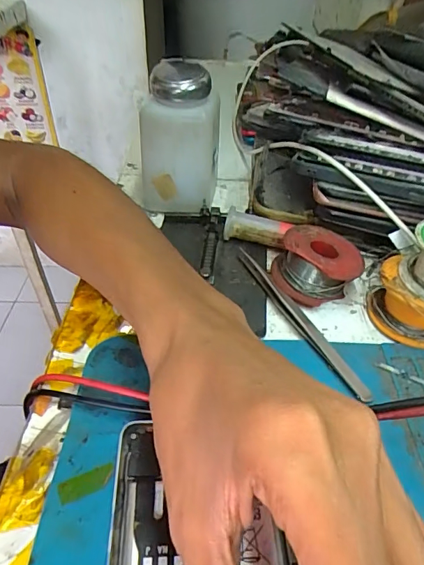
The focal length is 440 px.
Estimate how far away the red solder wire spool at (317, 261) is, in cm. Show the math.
Edge pixels: (287, 230), (351, 281)
Actual span ≈ 5.3 cm
Apparent span = √((351 - 287)² + (281 - 230)²) = 82 px
Depth = focal length · actual span / apparent span = 440 · 5.3 / 82 = 28.4 cm
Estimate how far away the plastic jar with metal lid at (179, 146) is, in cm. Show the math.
Edge pixels: (178, 58), (178, 213)
Actual span ≈ 11.5 cm
Apparent span = 213 - 58 = 155 px
Depth = focal length · actual span / apparent span = 440 · 11.5 / 155 = 32.6 cm
